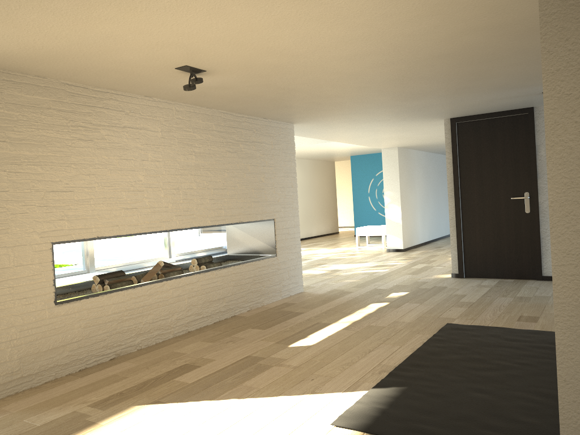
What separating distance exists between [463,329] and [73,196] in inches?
117

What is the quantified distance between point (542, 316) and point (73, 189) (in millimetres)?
3736

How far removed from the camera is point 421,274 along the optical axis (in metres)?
6.56

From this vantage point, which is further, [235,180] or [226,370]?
[235,180]

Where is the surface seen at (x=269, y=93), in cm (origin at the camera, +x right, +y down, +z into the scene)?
(-17, -97, 411)

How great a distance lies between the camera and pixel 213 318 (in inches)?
179

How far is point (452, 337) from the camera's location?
3608 mm

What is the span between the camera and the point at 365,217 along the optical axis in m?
13.4

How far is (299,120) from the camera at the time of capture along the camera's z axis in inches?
220

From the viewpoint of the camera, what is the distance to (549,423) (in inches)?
87.1

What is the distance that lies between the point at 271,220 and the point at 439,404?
3.22 metres

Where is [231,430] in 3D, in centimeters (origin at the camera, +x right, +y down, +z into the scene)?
(-27, 103, 235)

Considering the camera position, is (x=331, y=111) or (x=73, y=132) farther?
(x=331, y=111)

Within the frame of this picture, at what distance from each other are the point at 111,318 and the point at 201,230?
7.09m

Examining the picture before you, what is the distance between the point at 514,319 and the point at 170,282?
9.22 ft

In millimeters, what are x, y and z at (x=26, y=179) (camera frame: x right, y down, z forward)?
(-1639, -194, 3122)

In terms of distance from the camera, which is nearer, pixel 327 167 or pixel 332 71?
pixel 332 71

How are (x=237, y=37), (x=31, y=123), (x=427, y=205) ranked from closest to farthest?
1. (x=237, y=37)
2. (x=31, y=123)
3. (x=427, y=205)

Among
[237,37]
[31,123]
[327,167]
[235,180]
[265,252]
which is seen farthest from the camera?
[327,167]

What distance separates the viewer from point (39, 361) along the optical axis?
3.16m

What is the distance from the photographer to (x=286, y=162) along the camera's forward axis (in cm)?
566

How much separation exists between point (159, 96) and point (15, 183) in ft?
4.40

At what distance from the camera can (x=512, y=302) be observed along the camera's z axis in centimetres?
465
